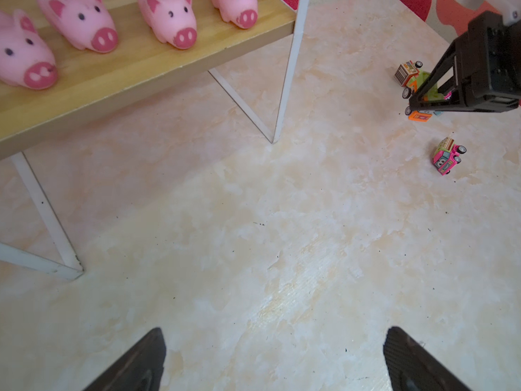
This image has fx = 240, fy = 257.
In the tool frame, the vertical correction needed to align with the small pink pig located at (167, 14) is 122 millimeters up.
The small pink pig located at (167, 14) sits 155 millimeters from the camera.
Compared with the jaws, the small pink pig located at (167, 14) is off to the left.
